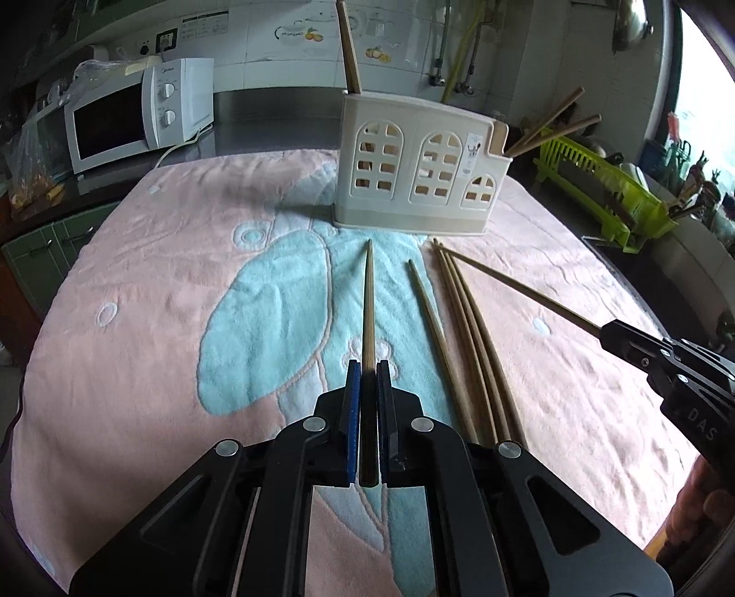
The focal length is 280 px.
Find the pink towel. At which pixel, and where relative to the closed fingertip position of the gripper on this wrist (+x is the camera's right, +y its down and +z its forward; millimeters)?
(138,299), offset (-205, -33, 58)

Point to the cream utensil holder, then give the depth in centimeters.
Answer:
(418, 175), 26.7 centimeters

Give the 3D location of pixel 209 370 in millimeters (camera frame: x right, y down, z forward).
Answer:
(-108, 49, 163)

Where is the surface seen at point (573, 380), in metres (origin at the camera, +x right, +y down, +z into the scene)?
(0.182, 0.074, 0.198)

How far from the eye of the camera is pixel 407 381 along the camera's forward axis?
0.607 feet

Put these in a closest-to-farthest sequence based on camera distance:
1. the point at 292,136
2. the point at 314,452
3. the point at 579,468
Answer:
the point at 314,452
the point at 579,468
the point at 292,136

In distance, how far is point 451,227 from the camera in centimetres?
32.0

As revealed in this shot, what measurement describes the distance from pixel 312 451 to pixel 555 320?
277 mm

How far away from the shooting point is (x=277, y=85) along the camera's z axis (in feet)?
2.504

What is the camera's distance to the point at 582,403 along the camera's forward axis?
0.595 feet

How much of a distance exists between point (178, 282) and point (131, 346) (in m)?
0.074

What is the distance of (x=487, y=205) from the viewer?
310 millimetres

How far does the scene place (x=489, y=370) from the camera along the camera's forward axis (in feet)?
0.635

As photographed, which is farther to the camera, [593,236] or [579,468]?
[593,236]

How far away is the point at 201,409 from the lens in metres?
0.143

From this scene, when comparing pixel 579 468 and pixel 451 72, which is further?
pixel 451 72

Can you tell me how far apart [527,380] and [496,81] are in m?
1.247

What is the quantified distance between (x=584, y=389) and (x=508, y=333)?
0.095 m

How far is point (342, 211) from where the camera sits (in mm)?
295
